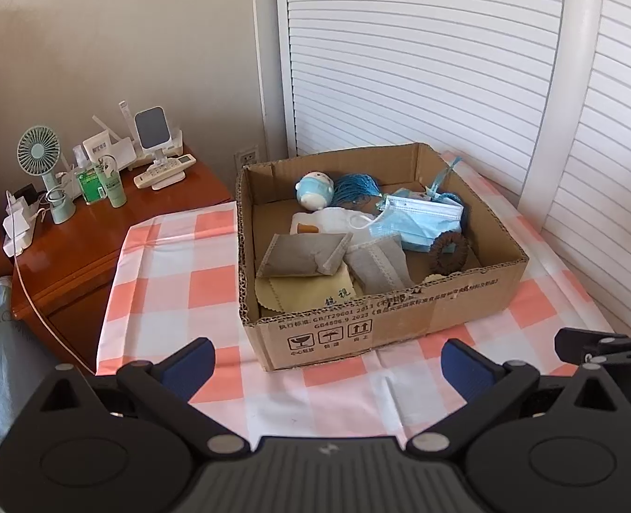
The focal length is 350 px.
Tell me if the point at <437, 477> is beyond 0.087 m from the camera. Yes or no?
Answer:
no
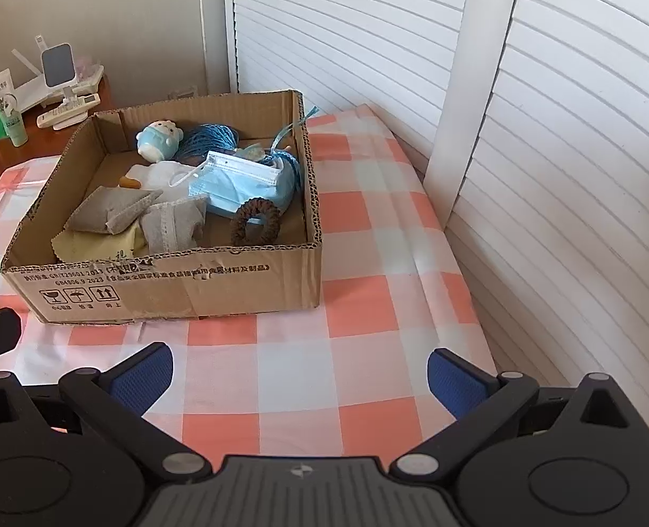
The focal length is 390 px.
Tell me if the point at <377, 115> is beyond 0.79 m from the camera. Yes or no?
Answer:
no
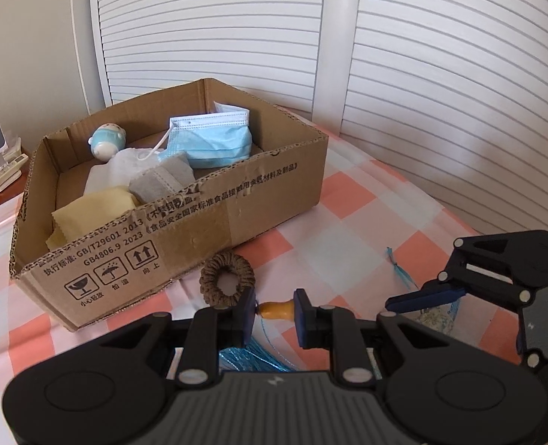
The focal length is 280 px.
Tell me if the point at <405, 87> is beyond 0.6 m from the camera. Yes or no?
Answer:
no
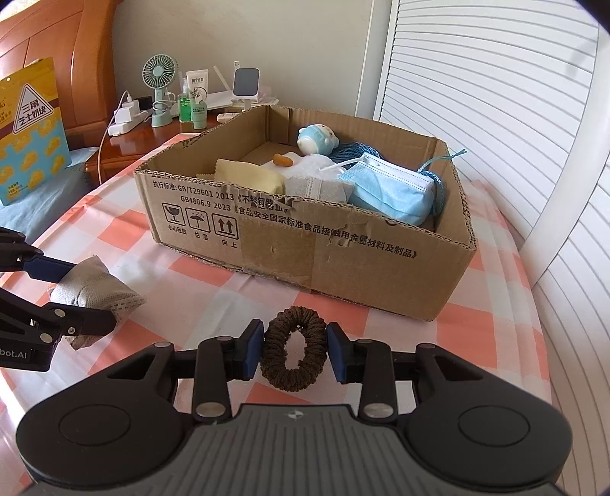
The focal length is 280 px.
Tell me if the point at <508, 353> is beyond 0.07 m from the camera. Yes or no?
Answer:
yes
